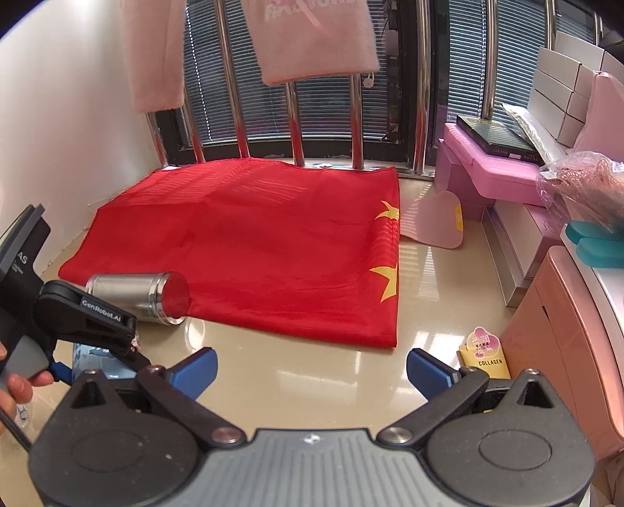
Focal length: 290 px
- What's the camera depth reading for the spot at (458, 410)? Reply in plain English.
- From where the picture was taken, the spot at (458, 410) is about 6.6 centimeters away.
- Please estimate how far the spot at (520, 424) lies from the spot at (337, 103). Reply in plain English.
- The actual distance between the spot at (520, 424) and the spot at (337, 103) is close to 66.4 centimeters.
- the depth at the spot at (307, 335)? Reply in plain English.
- The camera is separated from the spot at (307, 335) by 30.1 centimeters.
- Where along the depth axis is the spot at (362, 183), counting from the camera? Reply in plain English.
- The spot at (362, 183) appears at a camera distance of 51.1 centimeters.
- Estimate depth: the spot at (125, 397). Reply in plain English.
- The photo places the spot at (125, 397) at a depth of 7.3 centimeters.
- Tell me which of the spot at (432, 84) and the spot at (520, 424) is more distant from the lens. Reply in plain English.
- Checking the spot at (432, 84) against the spot at (520, 424), the farther from the camera turns out to be the spot at (432, 84).
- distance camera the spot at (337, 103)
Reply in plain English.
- The photo places the spot at (337, 103) at a depth of 55.8 centimeters.
